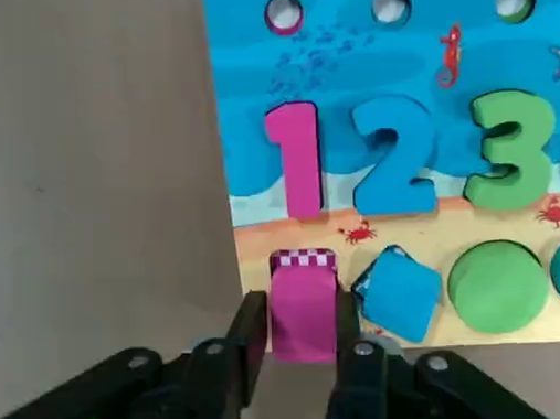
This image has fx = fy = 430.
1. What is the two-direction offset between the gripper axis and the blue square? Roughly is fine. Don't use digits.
Thirty-six millimetres right, then eight millimetres up.
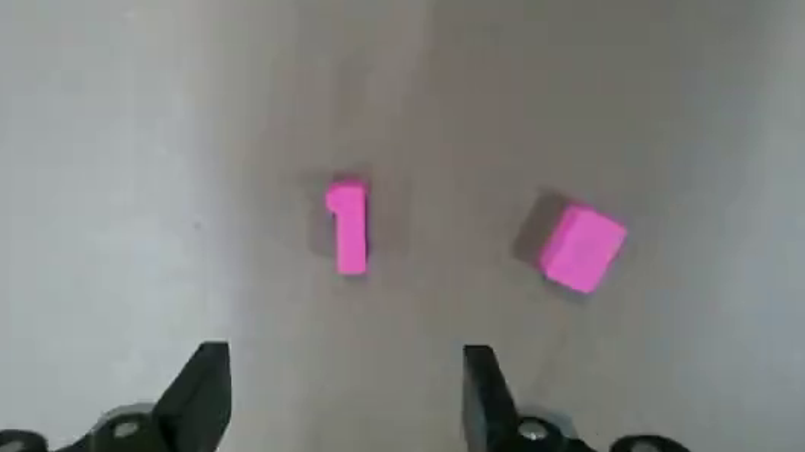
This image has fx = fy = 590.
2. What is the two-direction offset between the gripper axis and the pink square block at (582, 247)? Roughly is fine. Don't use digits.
Ninety-one millimetres right, then nine millimetres up.
